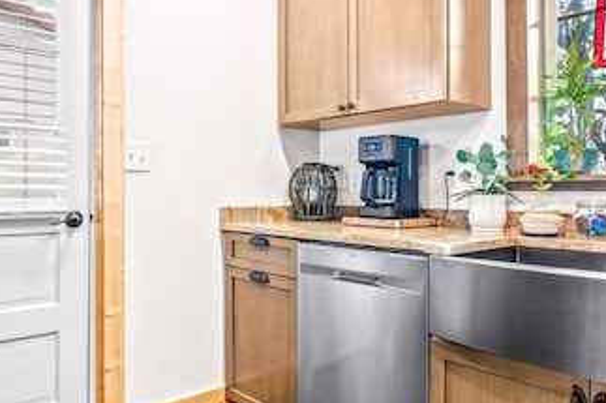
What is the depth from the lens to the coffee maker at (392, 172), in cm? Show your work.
Edges: (388, 134), (389, 219)
Physical size across the line of sight: about 37.1 cm
Size in the image = sqrt((389 - 388)^2 + (219 - 134)^2) = 85 px
Focal length: about 540 px
Distance from the camera = focal length * physical size / size in the image = 540 * 37.1 / 85 = 235.7 cm
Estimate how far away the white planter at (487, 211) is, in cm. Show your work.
Edges: (467, 213), (507, 213)
Physical size across the line of sight: about 15.5 cm
Size in the image = 507 - 467 = 40 px
Distance from the camera = focal length * physical size / size in the image = 540 * 15.5 / 40 = 209.2 cm
